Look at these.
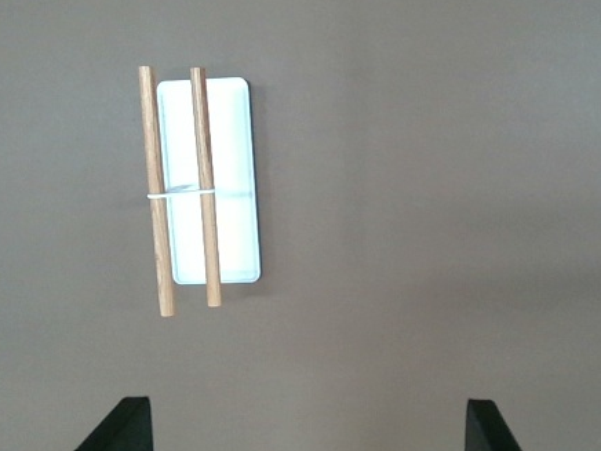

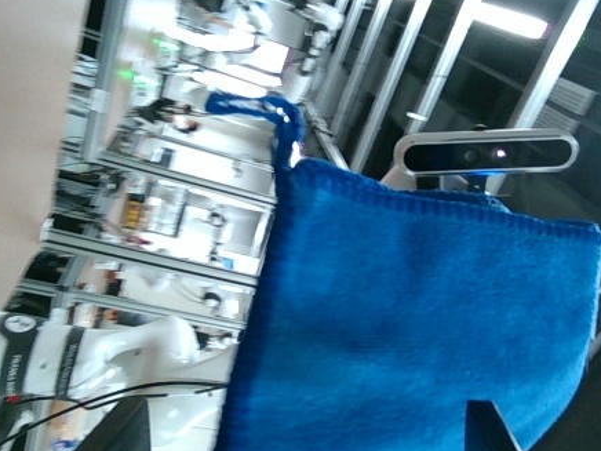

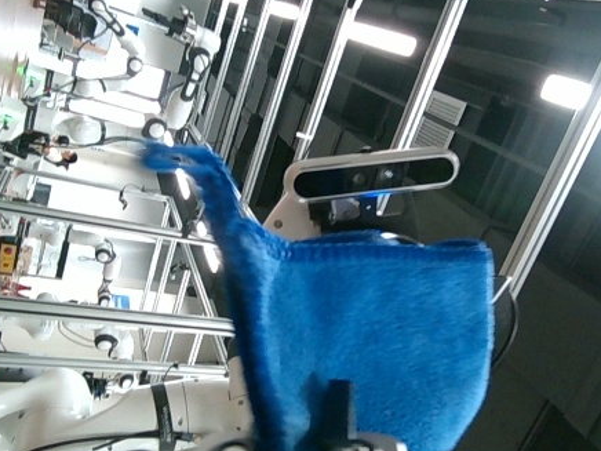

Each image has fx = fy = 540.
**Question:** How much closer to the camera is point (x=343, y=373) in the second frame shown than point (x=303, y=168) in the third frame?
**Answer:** 15.5 centimetres

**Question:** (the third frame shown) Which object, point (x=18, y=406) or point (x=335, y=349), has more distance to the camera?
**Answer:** Point (x=18, y=406)

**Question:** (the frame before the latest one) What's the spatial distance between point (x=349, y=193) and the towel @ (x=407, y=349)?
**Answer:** ~5.0 centimetres

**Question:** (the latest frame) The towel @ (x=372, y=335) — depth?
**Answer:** ~15.6 centimetres

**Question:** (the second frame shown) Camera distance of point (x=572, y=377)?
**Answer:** ~17.9 centimetres

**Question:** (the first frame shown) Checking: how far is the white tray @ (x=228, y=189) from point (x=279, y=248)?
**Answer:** ~9.4 centimetres

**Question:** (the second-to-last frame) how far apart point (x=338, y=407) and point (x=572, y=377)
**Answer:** ~8.9 centimetres

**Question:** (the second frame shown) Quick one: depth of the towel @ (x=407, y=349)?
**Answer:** ~15.7 centimetres

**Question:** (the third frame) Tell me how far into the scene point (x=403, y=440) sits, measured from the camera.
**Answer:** ~15.6 centimetres

